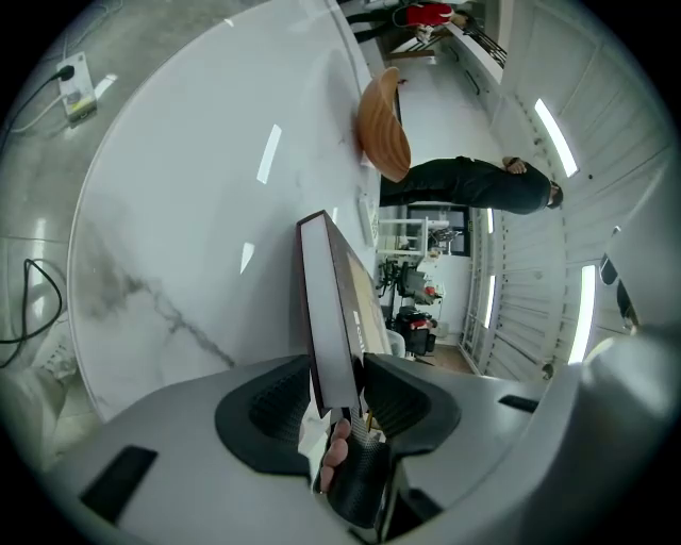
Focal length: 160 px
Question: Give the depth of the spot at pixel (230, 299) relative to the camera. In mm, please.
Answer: 93 millimetres from the camera.

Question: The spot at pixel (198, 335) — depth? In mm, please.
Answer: It's 73 millimetres away.

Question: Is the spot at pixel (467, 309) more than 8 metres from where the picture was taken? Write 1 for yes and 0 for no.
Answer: 0

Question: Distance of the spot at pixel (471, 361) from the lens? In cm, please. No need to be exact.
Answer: Looks like 310 centimetres.

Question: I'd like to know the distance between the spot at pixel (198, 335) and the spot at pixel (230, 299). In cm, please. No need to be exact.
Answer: 3 centimetres

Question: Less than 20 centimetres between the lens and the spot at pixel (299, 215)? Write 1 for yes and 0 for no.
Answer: 1

